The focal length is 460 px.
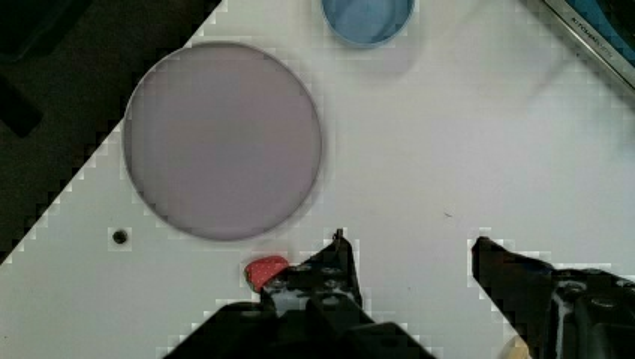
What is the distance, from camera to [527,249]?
1.835ft

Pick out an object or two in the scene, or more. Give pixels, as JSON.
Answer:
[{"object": "white table", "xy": [450, 150]}, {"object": "strawberry", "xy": [262, 268]}]
